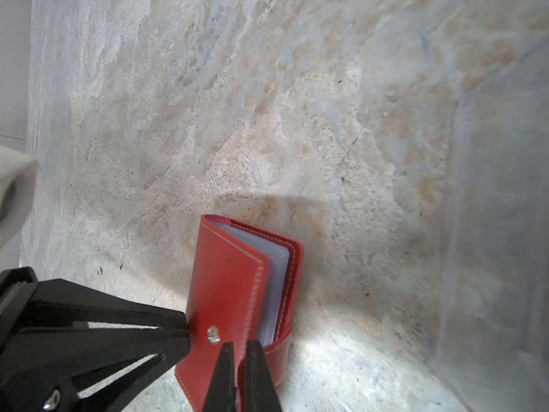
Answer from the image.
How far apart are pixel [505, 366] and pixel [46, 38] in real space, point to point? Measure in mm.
Roughly 625 mm
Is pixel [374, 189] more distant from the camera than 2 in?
Yes
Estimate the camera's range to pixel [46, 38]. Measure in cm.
Roughly 36.5 cm
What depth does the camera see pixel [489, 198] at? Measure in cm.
Roughly 10.4 cm
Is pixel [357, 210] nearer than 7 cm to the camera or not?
No
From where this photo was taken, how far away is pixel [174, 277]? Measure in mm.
Roughly 191 mm
